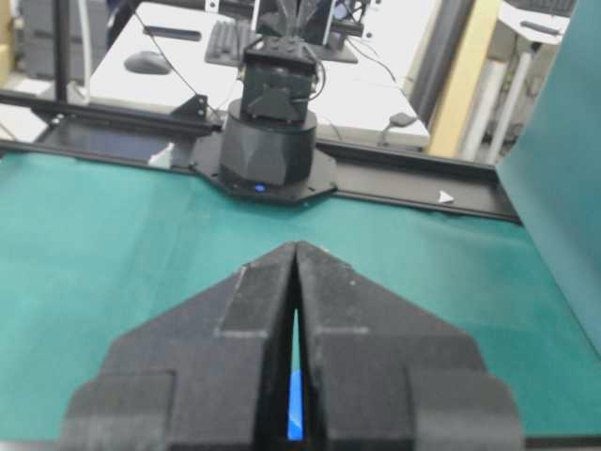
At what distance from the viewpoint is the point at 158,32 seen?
4.584 ft

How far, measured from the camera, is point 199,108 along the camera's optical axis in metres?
0.897

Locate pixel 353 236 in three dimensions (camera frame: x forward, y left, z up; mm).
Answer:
(702, -65, -2)

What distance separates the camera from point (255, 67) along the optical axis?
2.058ft

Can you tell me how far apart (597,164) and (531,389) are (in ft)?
0.759

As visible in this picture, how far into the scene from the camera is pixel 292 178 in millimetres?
720

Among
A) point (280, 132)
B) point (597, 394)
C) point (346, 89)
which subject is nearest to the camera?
point (597, 394)

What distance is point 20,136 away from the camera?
2.645 ft

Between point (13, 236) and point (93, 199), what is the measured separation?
104 millimetres

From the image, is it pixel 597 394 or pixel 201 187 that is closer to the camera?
pixel 597 394

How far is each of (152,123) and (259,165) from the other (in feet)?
0.804

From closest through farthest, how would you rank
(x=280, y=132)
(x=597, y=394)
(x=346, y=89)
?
(x=597, y=394), (x=280, y=132), (x=346, y=89)

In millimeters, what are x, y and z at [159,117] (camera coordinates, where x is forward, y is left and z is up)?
(865, 195, 165)

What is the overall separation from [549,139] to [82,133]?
58.9cm

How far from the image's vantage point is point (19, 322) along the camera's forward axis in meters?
0.489

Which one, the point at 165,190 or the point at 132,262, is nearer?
the point at 132,262

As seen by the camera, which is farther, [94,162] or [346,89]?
[346,89]

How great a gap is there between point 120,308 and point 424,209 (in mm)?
425

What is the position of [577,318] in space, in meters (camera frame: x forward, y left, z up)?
(0.623, -0.287, -0.086)

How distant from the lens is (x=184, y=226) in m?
0.653

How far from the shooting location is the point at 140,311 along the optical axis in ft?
1.716

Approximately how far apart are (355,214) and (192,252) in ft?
0.735

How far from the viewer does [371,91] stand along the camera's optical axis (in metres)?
1.286
